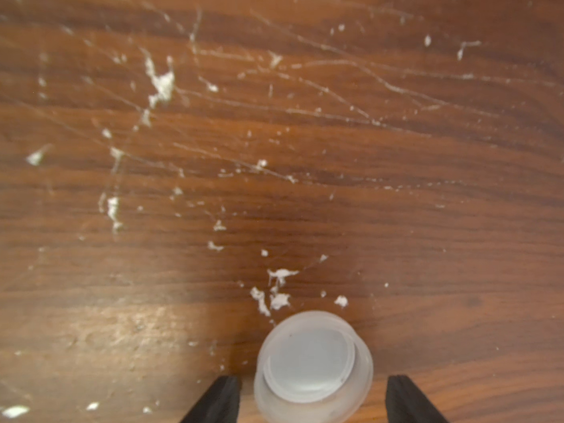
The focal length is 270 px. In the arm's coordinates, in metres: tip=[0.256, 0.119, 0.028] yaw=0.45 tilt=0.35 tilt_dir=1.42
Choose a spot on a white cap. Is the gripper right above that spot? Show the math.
White cap: pixel (313, 380)
Going straight down, the gripper lands at: (297, 372)
Error right in the image ≈ 0.006 m
Error up in the image ≈ -0.004 m
Image right, in the arm's axes = (cos(yaw), sin(yaw)) = (cos(0.45), sin(0.45)) = (0.900, 0.435)
Image up, in the arm's axes = (-sin(yaw), cos(yaw)) = (-0.435, 0.900)
Move = error right * image right + error up * image up = 0.006 * (0.900, 0.435) + (-0.004) * (-0.435, 0.900) = (0.007, -0.001) m
Goal = tip + move = (0.256, 0.119) + (0.007, -0.001) = (0.263, 0.118) m
Distance to move = sqrt(0.007^2 + (-0.001)^2) = 0.007 m
Lined up (within 0.02 m)? 0.007 < 0.02, so yes
